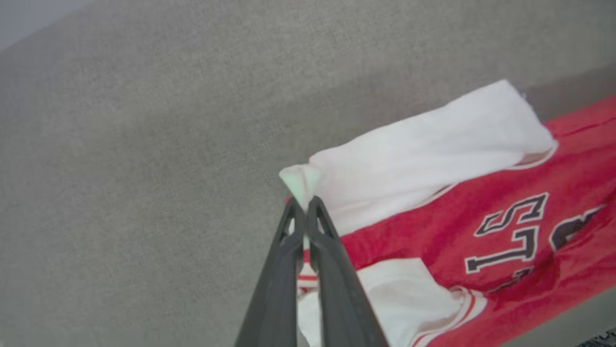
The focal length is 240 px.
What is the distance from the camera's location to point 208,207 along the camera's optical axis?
0.195 m

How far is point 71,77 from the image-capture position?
0.202 metres

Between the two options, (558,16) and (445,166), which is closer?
(445,166)

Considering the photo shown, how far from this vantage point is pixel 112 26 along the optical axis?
0.671 feet

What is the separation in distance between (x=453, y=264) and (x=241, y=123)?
20.5cm

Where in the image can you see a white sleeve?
(433, 144)

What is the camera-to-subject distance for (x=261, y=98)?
199 mm

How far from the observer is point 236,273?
0.194 metres

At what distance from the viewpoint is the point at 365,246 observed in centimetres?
17.0

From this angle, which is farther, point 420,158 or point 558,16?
point 558,16

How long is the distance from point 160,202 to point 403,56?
243 millimetres

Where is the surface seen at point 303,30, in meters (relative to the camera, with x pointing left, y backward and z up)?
(0.002, -0.203, 0.118)

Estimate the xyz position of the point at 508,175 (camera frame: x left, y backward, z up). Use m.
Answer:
(-0.155, -0.172, -0.008)

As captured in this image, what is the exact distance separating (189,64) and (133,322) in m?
0.230

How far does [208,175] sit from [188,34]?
4.93 inches

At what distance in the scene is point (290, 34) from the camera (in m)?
0.203

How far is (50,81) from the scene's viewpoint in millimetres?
203
